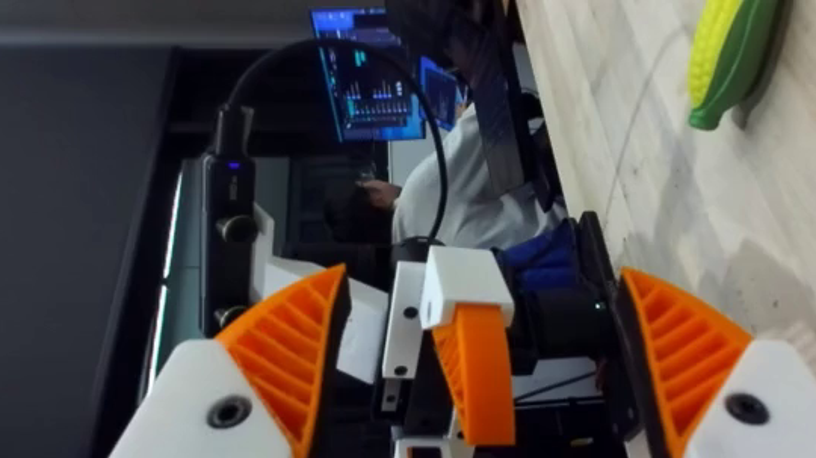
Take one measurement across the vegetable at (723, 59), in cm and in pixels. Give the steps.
True span ≈ 3.4 cm
Opposite edges: (691, 51), (761, 70)
Apparent span = √((761 - 691)² + (70 - 51)²) = 73 px
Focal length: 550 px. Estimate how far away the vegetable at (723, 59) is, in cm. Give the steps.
Distance from the camera = focal length · true span / apparent span = 550 · 3.4 / 73 = 25.6 cm
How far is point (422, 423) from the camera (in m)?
0.346
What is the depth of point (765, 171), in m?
0.276
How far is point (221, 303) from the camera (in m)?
0.352
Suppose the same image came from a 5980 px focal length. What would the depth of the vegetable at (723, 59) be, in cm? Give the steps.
Distance from the camera = focal length · true span / apparent span = 5980 · 3.4 / 73 = 278.5 cm
